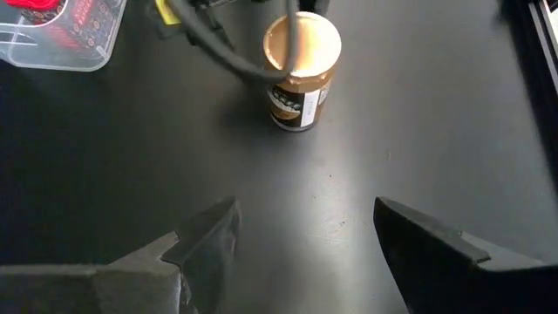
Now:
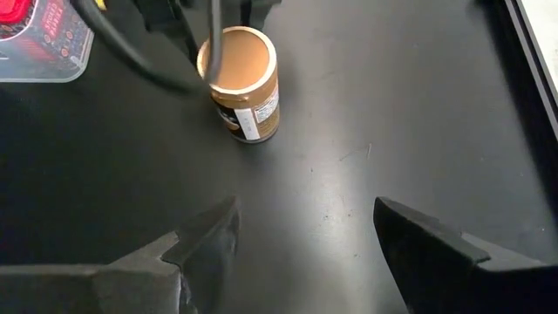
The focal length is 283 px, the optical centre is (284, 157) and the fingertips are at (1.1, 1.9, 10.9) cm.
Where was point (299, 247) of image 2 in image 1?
[308, 250]
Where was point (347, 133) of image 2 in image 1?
[367, 139]
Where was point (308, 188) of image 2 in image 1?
[325, 193]
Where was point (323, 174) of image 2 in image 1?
[342, 180]
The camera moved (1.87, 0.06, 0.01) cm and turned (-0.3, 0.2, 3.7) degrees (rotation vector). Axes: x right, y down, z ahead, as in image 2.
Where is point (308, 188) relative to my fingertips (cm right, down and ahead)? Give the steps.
Same point in image 1: (325, 193)
Lens distortion: small
With the camera's turn undone = (325, 193) rotated by (0.3, -0.2, -3.7) degrees = (326, 189)
Disparity in x = 326 − 308 = 18 px
Pixels from centre = 326 − 284 = 42 px
Depth = (focal length × move right − pixels from centre × move ahead) ÷ disparity = (283 × 1.87 − 42 × 0.01) ÷ 18 = (529.21 − 0.42) ÷ 18 = 528.79 ÷ 18 = 29.4 cm
Right of the camera = (x − centre x) × depth ÷ focal length = (308 − 284) × 29.4 ÷ 283 = 2.5 cm
Down from the camera = (y − centre y) × depth ÷ focal length = (188 − 157) × 29.4 ÷ 283 = 3.2 cm
From the fingertips = (right, down, depth) − fingertips = (2.5, 3.2, 29.4) − (1.1, 1.9, 10.9) = (1.4, 1.3, 18.5) cm
If I closed now, would that point be between the fingertips? no
